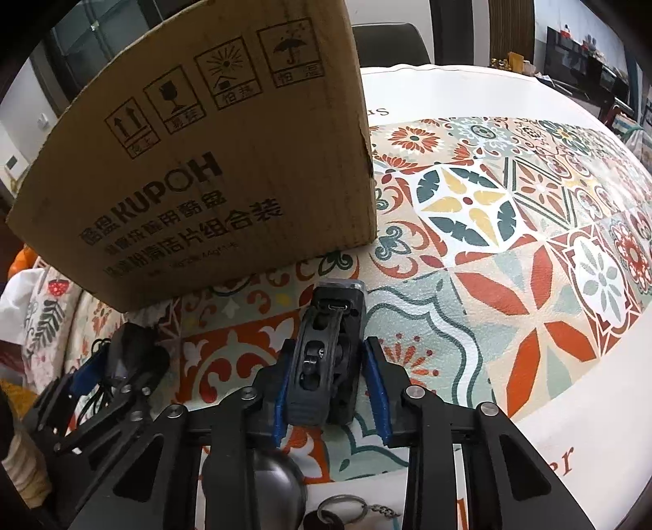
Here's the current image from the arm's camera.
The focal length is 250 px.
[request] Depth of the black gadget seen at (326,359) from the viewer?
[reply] 0.094 m
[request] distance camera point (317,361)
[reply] 0.095 m
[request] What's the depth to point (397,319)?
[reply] 0.132 m
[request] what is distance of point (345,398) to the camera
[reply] 0.102 m
